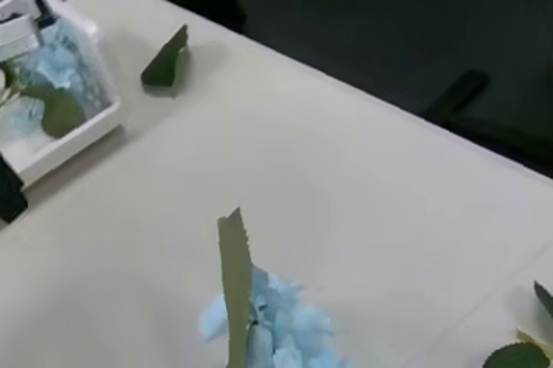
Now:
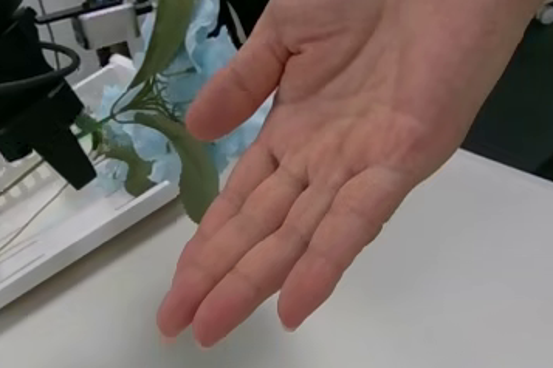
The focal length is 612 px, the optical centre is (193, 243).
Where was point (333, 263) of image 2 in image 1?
moved
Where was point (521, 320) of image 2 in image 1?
[423, 270]
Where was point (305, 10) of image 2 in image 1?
moved
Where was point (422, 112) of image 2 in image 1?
moved
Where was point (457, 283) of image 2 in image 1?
[368, 234]
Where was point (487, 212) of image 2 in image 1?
[397, 162]
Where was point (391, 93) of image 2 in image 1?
moved
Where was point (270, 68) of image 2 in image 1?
moved
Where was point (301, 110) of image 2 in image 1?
moved
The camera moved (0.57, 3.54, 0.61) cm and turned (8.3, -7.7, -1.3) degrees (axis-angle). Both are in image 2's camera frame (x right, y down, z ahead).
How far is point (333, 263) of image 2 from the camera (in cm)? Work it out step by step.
Match in image 1: it moved, so can't triangulate
Depth by eye ~ 22.7 cm
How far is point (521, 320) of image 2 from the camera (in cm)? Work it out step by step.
Match in image 1: (423, 270)
Lens distortion: small
With the camera's turn undone = (423, 270) rotated by (-8.3, 7.7, 1.3) degrees = (526, 371)
Shift in y = 371 - 320 = 51 px
Pixels from centre = 371 - 243 = 128 px
Depth = (focal length * move down - pixels from centre * move ahead) / shift = (612 * 3.54 - 128 * 0.61) / 51 = (2166.48 - 78.08) / 51 = 2088.4 / 51 = 40.9 cm
